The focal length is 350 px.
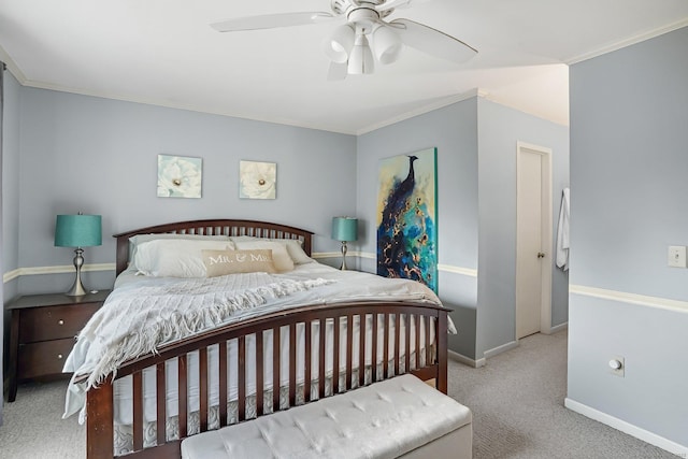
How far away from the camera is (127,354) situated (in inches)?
58.4

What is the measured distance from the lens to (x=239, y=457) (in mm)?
1343

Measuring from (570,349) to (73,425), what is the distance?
3442 millimetres

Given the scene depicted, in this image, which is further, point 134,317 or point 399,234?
point 399,234

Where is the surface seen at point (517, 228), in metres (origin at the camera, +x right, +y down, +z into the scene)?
(1.85, -0.01, 3.73)

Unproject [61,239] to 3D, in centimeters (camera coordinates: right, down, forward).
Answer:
(-234, 8, 290)

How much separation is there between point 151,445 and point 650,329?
9.22ft

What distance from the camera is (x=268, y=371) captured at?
5.95 ft

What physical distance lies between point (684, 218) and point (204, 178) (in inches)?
155

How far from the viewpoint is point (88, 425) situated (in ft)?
4.71

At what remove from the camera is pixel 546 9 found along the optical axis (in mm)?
1936

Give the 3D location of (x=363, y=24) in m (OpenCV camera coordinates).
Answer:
(0.09, -0.93, 1.58)

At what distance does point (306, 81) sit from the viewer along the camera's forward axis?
119 inches

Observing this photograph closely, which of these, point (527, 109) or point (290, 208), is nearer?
point (527, 109)

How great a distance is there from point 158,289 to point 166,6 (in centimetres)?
168

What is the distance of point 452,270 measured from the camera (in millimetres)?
3465

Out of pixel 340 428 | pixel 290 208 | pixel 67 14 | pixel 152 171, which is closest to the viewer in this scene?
pixel 340 428

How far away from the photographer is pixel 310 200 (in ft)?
14.7

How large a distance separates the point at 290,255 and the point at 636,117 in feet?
10.1

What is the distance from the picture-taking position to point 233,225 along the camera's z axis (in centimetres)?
392

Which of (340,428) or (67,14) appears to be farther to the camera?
(67,14)

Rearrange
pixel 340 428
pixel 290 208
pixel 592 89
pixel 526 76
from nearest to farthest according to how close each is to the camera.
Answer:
pixel 340 428, pixel 592 89, pixel 526 76, pixel 290 208

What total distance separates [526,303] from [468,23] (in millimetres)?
3118
